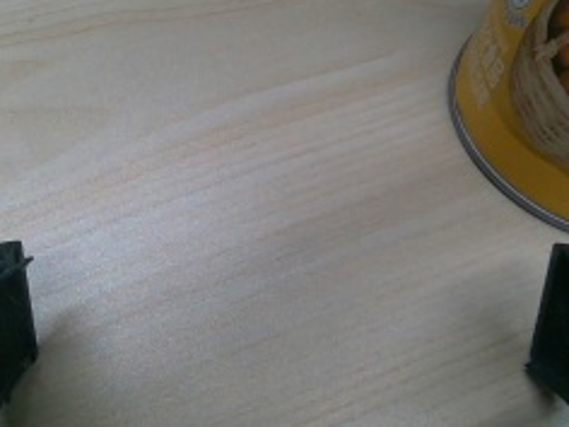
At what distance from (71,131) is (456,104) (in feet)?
0.300

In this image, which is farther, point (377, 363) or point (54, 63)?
point (54, 63)

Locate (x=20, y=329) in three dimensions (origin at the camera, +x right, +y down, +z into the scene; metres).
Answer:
(-0.041, 0.018, 0.076)

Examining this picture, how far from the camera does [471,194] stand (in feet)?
0.396

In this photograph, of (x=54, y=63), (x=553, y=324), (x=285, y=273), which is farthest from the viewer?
(x=54, y=63)

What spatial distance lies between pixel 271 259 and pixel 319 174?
0.077 feet

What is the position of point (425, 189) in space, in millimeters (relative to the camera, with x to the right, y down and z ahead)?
(31, -5, 120)

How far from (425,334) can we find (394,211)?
0.090ft

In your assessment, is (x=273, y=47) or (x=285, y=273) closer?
(x=285, y=273)

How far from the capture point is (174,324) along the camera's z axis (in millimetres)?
101

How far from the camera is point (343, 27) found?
0.141 meters

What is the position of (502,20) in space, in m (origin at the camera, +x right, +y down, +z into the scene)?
(0.044, -0.039, 0.111)

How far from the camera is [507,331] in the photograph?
107mm

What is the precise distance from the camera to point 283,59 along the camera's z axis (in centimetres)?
13.5

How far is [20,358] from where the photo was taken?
77 mm

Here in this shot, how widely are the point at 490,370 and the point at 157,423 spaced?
64mm

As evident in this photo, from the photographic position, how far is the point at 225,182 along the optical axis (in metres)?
0.117

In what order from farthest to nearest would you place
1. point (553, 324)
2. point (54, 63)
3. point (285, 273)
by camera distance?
point (54, 63)
point (285, 273)
point (553, 324)

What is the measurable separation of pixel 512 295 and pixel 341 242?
0.119 feet

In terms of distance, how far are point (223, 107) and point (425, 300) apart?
64 mm

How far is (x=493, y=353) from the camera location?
0.343ft

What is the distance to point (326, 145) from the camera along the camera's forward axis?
12.3 cm

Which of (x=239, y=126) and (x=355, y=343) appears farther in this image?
(x=239, y=126)
